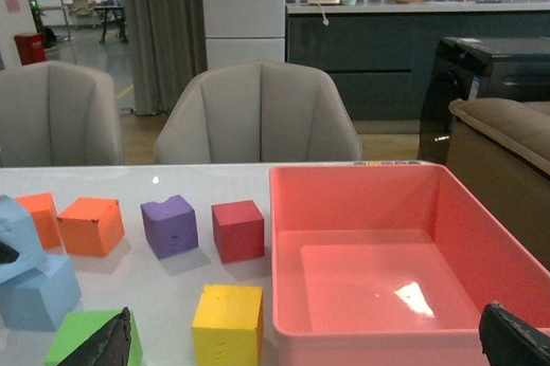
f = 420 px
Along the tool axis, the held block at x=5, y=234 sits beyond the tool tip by 266 millimeters.
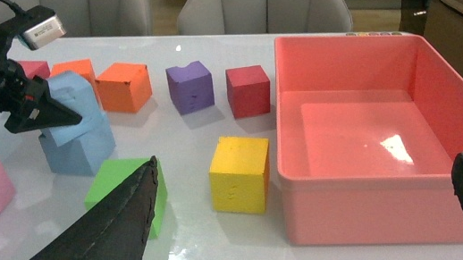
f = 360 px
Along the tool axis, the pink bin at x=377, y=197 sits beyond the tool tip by 153 millimeters.
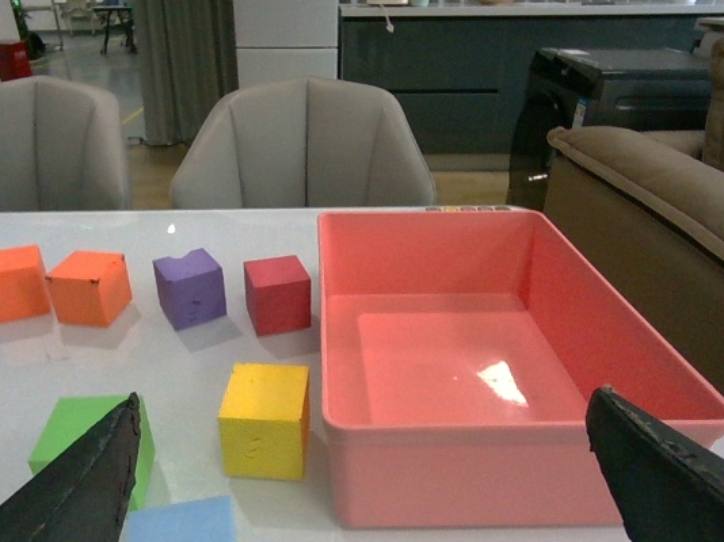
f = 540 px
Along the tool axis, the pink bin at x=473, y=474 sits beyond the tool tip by 155 millimeters.
